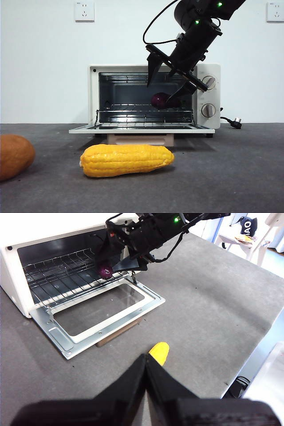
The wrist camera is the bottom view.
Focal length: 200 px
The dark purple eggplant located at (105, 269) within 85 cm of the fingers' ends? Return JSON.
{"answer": true}
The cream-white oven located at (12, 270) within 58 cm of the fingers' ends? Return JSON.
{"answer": true}
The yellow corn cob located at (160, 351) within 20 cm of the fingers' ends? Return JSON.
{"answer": false}
